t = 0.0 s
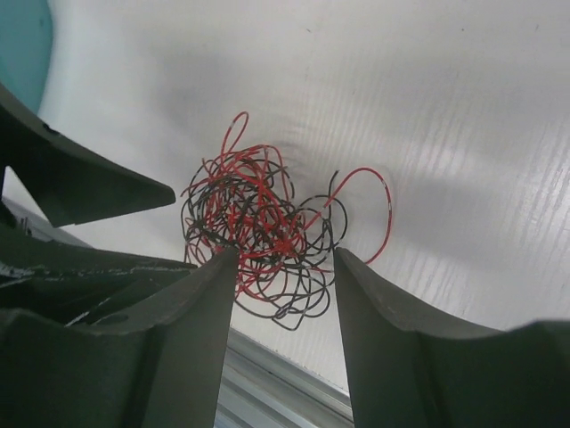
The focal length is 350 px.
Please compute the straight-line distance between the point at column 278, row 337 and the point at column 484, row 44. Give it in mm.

Approximately 222 mm.

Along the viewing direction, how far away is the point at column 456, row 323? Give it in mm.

Approximately 72 mm.

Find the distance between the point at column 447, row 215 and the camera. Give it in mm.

Maybe 187 mm.

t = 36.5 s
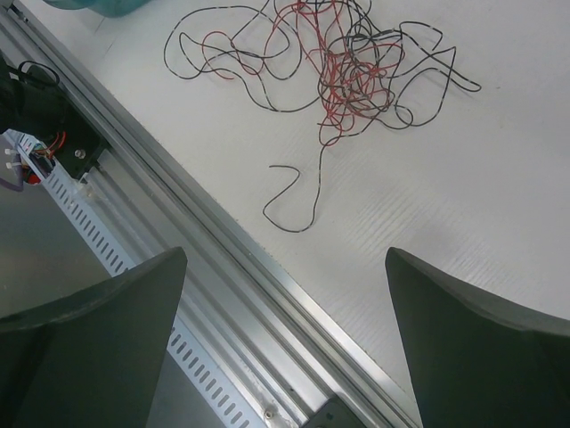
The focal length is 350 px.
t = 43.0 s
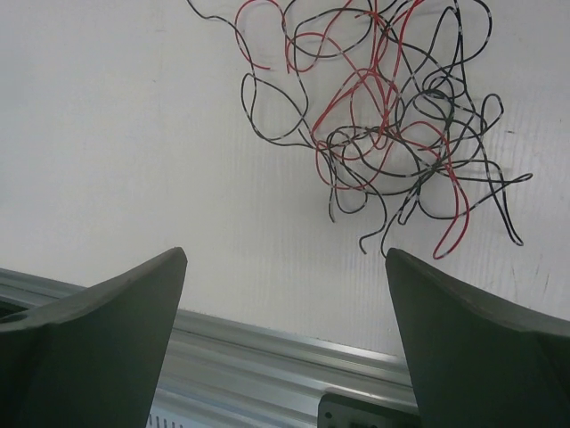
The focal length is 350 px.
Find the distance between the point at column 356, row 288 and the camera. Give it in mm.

I'd estimate 286 mm.

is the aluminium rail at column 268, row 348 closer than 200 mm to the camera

No

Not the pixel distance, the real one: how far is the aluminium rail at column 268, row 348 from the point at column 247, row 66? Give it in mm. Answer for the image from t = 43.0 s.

253 mm

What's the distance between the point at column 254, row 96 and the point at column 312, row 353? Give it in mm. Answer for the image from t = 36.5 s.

Around 281 mm, point to point.

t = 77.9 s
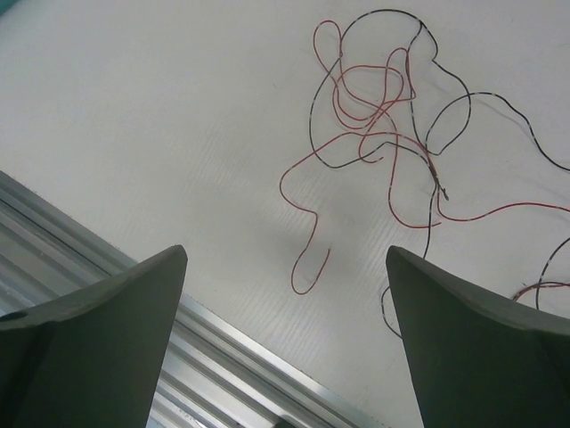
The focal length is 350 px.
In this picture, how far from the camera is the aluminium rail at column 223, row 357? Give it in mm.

Estimated at 351 mm.

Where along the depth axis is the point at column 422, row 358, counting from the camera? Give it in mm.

It's roughly 114 mm from the lens.

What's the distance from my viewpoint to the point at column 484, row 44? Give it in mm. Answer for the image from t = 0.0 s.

About 167 mm from the camera.

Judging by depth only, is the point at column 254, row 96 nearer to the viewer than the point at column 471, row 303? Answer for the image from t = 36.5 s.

No

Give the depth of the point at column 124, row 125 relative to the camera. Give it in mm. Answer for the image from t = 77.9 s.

Roughly 366 mm.

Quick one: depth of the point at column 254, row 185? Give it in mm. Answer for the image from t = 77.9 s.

It's roughly 351 mm from the lens.

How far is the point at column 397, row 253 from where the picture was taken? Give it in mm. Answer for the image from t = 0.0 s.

Roughly 204 mm from the viewpoint.

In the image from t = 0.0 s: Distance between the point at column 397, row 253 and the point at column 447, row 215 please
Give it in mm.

Close to 35 mm.

